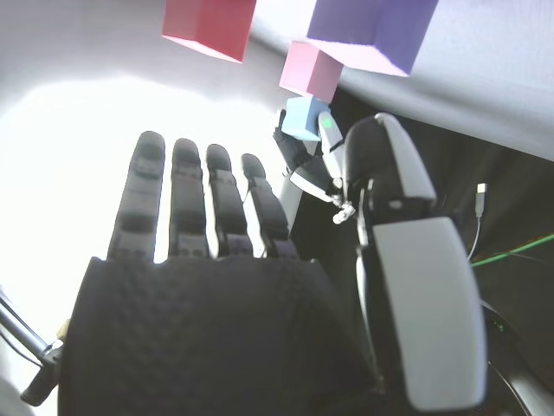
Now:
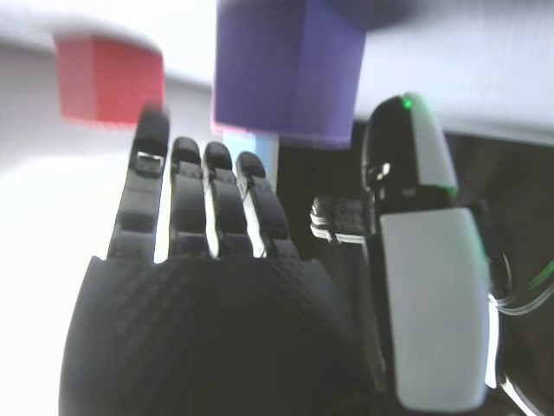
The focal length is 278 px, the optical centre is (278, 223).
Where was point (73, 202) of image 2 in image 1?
[128, 120]
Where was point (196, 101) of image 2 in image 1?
[254, 56]
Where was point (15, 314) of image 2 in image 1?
[56, 208]
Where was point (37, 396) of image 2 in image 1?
[57, 290]
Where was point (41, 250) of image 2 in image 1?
[92, 156]
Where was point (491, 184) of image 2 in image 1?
[516, 202]
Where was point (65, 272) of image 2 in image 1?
[106, 182]
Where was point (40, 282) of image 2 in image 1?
[84, 185]
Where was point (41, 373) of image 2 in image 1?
[65, 270]
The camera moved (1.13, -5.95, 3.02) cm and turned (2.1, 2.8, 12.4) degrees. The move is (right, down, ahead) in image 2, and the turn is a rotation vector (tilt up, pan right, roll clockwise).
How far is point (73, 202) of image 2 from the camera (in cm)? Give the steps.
In image 1: (128, 120)
Lens distortion: too large to triangulate
Depth by eye ≈ 38.1 cm
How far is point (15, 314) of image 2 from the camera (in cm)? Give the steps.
In image 1: (56, 208)
Lens distortion: too large to triangulate
Depth by eye ≈ 35.9 cm
